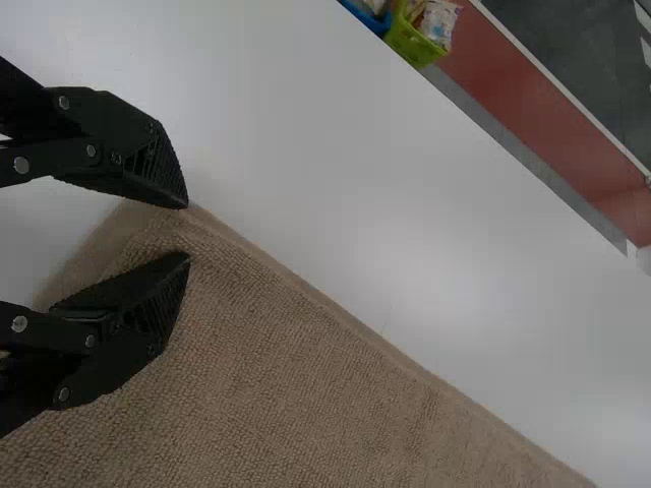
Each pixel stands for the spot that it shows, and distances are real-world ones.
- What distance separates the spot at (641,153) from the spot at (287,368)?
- 3839 mm.
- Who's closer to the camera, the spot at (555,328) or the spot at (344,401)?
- The spot at (344,401).
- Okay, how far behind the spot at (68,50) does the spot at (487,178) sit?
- 153 mm.
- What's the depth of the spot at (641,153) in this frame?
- 3053 mm.
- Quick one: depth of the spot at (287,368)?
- 204 mm.
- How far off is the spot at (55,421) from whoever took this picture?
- 153 mm.
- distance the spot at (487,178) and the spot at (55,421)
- 351 mm.
